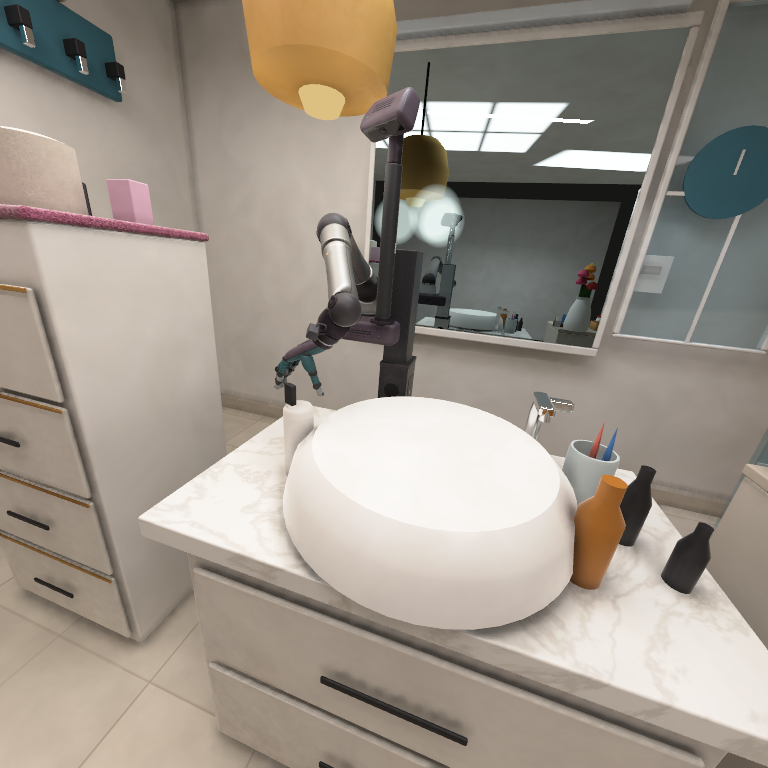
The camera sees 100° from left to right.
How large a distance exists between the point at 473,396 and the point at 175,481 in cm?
175.7

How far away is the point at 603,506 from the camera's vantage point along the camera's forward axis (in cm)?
52.2

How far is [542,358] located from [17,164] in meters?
2.291

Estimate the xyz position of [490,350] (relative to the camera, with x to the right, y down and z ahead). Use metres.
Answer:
(0.695, -0.219, 2.088)

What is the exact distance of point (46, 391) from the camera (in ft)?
2.537

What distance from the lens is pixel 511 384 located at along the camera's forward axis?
211.6cm

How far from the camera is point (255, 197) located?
87.49 inches

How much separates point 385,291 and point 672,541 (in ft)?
3.199

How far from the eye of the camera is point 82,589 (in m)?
1.050

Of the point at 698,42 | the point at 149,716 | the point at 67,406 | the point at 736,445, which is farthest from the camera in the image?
the point at 736,445

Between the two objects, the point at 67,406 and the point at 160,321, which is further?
the point at 160,321

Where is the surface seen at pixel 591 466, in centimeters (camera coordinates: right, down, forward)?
(46.8, 18.6, 72.1)

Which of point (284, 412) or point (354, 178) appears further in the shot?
point (354, 178)

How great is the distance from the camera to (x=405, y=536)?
47.2 cm

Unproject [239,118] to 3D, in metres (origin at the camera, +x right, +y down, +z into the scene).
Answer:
(-0.944, -1.734, 2.090)

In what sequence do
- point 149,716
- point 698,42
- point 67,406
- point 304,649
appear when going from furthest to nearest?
point 698,42
point 149,716
point 67,406
point 304,649

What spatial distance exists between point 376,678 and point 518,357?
1844 millimetres

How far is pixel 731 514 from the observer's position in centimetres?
82.0

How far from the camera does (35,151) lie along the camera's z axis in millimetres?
796

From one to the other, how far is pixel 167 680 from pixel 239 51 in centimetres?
313.3

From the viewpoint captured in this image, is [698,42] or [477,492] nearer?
[477,492]

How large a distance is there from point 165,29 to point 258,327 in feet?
6.095

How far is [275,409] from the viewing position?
2671mm
